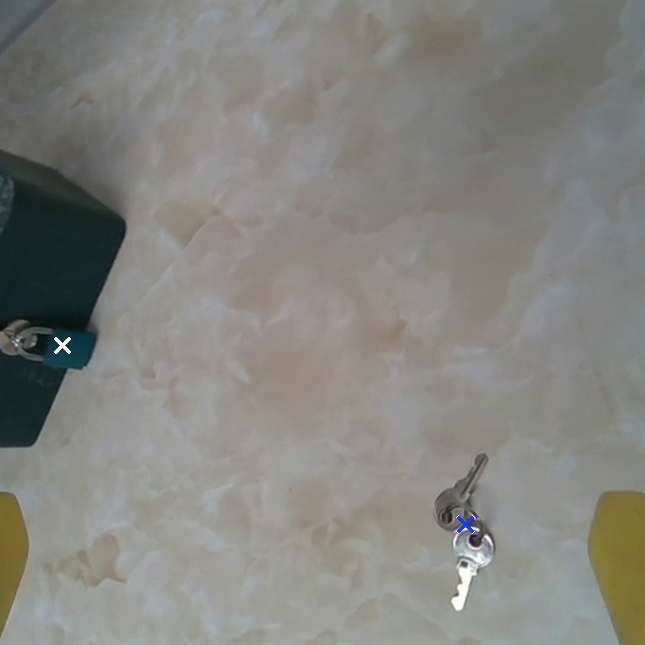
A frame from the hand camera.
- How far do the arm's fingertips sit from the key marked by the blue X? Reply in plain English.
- Distance is 5 inches.
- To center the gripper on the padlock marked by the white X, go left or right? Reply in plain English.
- Left!
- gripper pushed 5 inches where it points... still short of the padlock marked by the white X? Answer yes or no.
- yes
